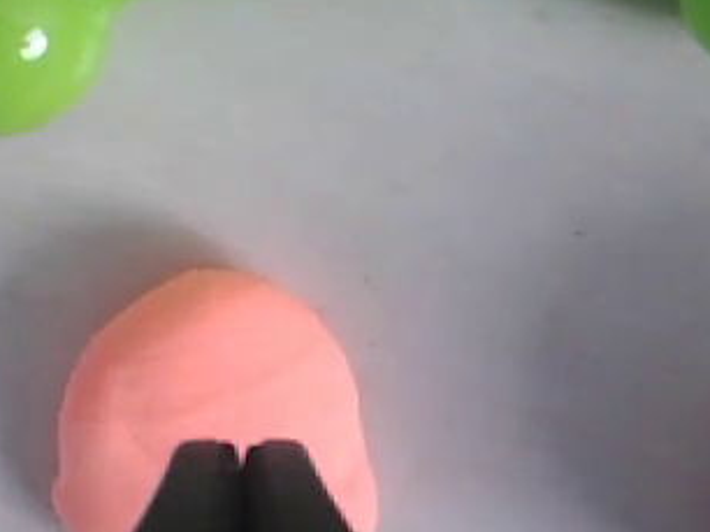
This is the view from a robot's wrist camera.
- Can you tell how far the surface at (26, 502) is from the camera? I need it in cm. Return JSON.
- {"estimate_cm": 17.1}
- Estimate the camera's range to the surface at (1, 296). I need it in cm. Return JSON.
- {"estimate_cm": 16.3}
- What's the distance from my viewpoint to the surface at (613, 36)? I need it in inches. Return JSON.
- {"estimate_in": 6.4}
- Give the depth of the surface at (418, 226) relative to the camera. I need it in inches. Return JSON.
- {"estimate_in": 6.5}
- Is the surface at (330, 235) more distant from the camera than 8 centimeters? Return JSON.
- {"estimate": true}
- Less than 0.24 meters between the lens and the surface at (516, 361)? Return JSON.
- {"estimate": true}
